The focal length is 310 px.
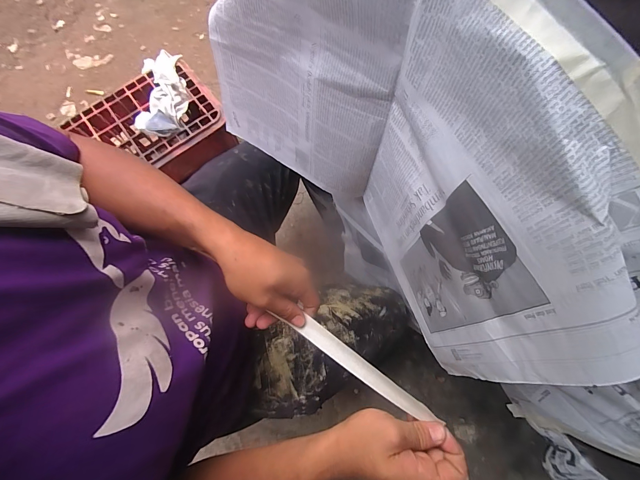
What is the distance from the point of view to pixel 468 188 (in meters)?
0.252

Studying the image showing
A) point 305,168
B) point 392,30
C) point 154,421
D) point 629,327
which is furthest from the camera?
point 305,168

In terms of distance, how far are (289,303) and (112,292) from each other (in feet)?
0.578

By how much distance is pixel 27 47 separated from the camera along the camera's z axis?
3.755ft

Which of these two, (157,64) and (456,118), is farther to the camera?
(157,64)

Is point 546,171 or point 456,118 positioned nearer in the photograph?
point 546,171

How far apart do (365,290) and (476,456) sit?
21.55 inches

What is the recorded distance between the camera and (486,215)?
0.244 metres

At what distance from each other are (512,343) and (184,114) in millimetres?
823

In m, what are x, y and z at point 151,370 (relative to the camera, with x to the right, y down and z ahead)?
(-0.137, 0.106, 0.248)

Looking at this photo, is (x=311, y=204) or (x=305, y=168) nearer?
(x=305, y=168)

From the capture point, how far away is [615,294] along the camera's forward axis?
0.587 ft

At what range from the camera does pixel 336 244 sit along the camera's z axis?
919 mm

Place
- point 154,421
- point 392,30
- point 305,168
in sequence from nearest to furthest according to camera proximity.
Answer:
point 154,421
point 392,30
point 305,168

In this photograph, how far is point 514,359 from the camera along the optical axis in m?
0.270

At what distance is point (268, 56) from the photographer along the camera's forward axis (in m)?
0.392

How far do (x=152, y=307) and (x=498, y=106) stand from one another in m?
0.333

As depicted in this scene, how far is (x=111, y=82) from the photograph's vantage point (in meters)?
1.087

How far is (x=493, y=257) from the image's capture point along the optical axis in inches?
9.93

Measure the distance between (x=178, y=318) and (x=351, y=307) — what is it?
1.122 ft

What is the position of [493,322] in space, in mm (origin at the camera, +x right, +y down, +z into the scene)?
(158, 75, 278)

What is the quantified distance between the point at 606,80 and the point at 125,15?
1562 mm

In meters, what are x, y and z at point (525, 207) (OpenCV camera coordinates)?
(0.142, -0.022, 0.211)
